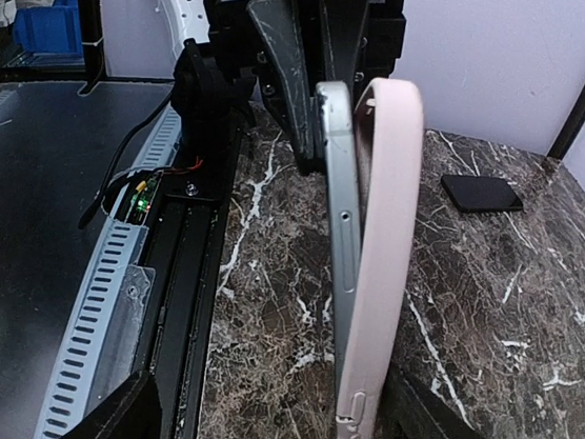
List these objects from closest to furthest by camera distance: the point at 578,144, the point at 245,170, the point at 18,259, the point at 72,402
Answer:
the point at 72,402 < the point at 18,259 < the point at 245,170 < the point at 578,144

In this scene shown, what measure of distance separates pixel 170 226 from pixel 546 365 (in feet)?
1.444

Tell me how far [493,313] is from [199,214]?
1.137 feet

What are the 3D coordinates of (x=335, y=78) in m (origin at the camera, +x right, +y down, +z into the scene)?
(0.017, -0.054, 0.130)

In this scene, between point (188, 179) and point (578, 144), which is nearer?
point (188, 179)

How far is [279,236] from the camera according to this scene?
1.252 feet

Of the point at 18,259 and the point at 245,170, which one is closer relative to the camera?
the point at 18,259

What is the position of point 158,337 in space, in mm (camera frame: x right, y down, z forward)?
(-112, 101, 280)

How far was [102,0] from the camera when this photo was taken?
47.4 centimetres

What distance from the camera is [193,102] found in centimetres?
35.7

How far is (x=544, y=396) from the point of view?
28.4cm

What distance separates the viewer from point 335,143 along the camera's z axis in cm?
8.7

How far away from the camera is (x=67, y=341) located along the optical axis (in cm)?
25.5

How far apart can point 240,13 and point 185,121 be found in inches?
10.68

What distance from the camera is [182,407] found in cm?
24.4

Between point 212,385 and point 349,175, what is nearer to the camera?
point 349,175

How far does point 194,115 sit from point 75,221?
7.03 inches

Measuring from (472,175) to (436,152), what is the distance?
7.3 cm

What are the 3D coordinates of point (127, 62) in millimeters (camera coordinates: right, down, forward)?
(-299, -287, 568)

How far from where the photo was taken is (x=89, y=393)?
23.0cm

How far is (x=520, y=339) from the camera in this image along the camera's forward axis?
0.331m

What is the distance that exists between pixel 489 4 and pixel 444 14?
0.309 ft

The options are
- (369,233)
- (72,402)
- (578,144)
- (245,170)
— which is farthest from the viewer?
(578,144)
